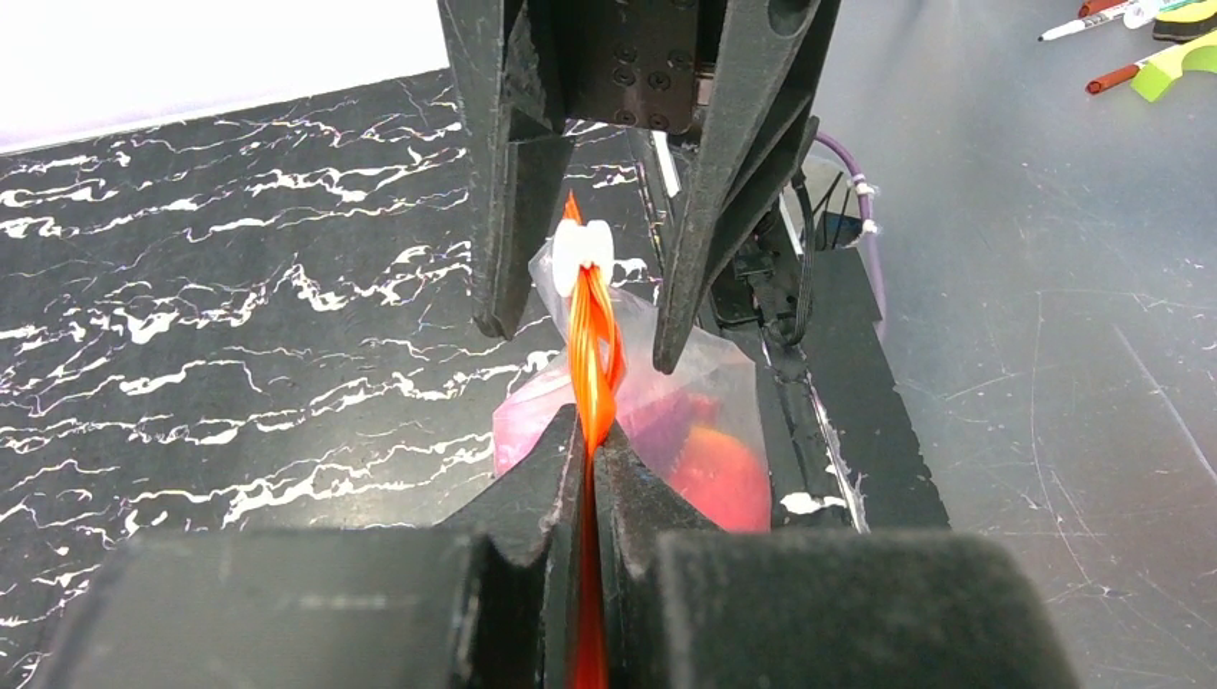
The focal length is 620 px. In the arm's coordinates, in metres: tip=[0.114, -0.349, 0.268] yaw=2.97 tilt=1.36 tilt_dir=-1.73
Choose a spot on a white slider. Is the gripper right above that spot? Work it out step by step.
White slider: pixel (581, 251)
Spot straight below the gripper: (589, 428)
Offset right in the image ≈ 0.001 m
Offset up in the image ≈ 0.024 m
Image right, in the arm's axes = (cos(yaw), sin(yaw)) = (cos(2.97), sin(2.97)) = (-0.985, 0.171)
Image up, in the arm's axes = (-sin(yaw), cos(yaw)) = (-0.171, -0.985)
Move = offset right · image right + offset up · image up = 0.001 · (-0.985, 0.171) + 0.024 · (-0.171, -0.985) = (-0.005, -0.023) m
New position = tip + move = (0.114, -0.349) + (-0.005, -0.023) = (0.109, -0.372) m
Length of the move = √((-0.005)² + (-0.023)²) = 0.024 m
Lined up (within 0.02 m)? 0.024 ≥ 0.02, so no
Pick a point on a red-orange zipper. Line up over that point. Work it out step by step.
Red-orange zipper: pixel (589, 346)
Spot straight below the gripper: (589, 428)
Offset right in the image ≈ 0.002 m
Offset up in the image ≈ 0.005 m
Image right, in the arm's axes = (cos(yaw), sin(yaw)) = (cos(2.97), sin(2.97)) = (-0.985, 0.171)
Image up, in the arm's axes = (-sin(yaw), cos(yaw)) = (-0.171, -0.985)
Move = offset right · image right + offset up · image up = 0.002 · (-0.985, 0.171) + 0.005 · (-0.171, -0.985) = (-0.003, -0.005) m
New position = tip + move = (0.114, -0.349) + (-0.003, -0.005) = (0.111, -0.354) m
Length of the move = √((-0.003)² + (-0.005)²) = 0.006 m
Already lined up (within 0.02 m)? 0.006 < 0.02, so yes
